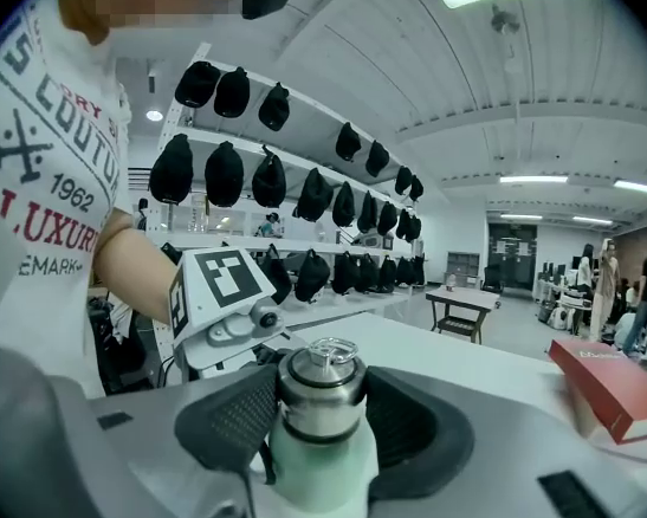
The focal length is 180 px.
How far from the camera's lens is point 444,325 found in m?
1.551

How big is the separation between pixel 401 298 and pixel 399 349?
1321mm

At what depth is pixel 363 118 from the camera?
2106 millimetres

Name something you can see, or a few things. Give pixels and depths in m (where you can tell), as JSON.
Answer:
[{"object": "ringed steel lid", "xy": [319, 382], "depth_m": 0.084}, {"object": "pale green shoulder", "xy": [318, 465]}, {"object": "flat red box", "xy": [614, 388]}]

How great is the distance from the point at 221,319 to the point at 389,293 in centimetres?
167.1

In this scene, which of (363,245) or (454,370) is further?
(363,245)

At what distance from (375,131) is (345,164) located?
136.9 cm

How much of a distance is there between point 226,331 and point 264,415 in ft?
0.231

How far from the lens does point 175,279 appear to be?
0.128 meters

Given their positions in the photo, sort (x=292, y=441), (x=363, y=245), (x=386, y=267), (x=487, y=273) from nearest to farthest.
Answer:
(x=292, y=441) → (x=386, y=267) → (x=363, y=245) → (x=487, y=273)

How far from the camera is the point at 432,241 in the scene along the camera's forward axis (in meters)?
4.387

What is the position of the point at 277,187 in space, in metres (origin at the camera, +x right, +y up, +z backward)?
(-0.185, 0.291, -0.694)

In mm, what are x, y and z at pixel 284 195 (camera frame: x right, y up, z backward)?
(-169, 278, -760)

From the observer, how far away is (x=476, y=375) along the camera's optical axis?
227 millimetres

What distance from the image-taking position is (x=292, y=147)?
134.3cm

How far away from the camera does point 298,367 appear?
0.093m

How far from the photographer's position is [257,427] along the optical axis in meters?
0.071

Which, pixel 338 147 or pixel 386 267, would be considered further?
pixel 386 267
